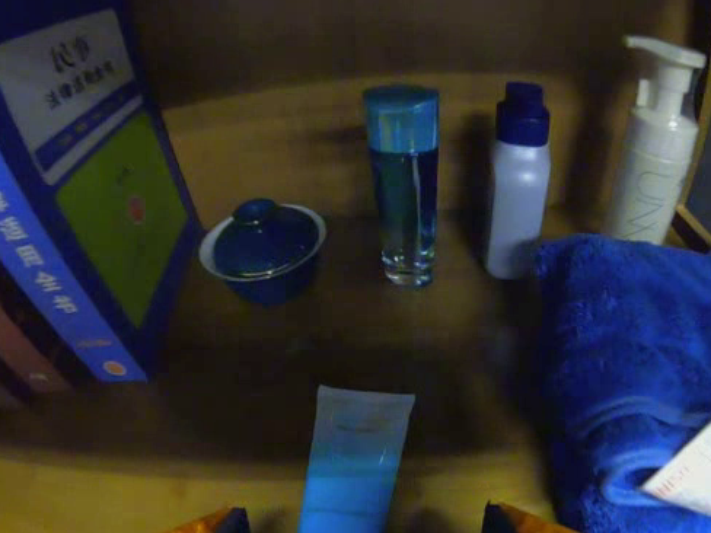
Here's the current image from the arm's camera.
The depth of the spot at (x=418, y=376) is 24 cm.
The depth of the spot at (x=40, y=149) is 19 cm.
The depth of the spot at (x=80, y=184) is 22 cm.
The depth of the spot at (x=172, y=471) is 21 cm.
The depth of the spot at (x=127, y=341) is 25 cm.
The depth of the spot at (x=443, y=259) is 32 cm.
